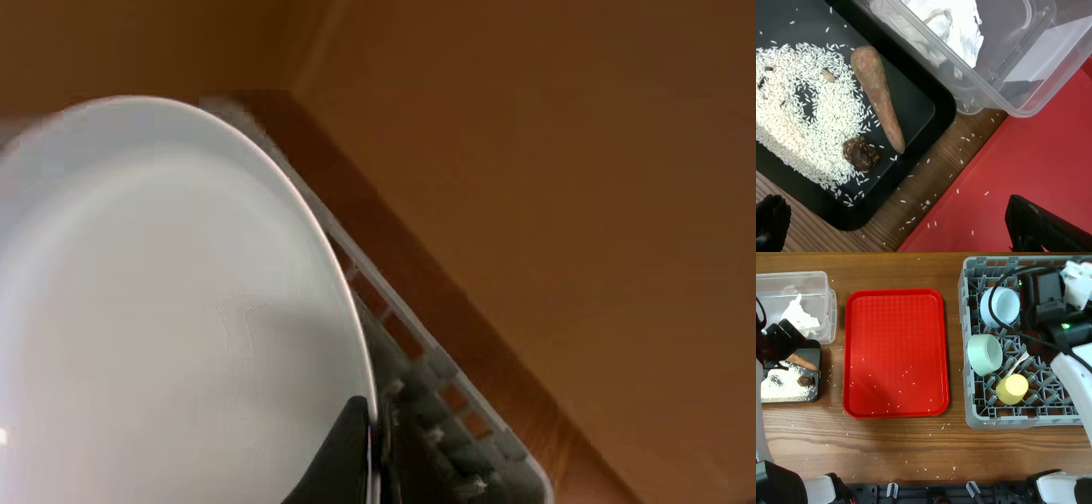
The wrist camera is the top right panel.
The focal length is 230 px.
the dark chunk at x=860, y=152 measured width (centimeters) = 2.9
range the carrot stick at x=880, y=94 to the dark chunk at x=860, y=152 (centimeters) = 6.5
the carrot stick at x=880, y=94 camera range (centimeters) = 24.3
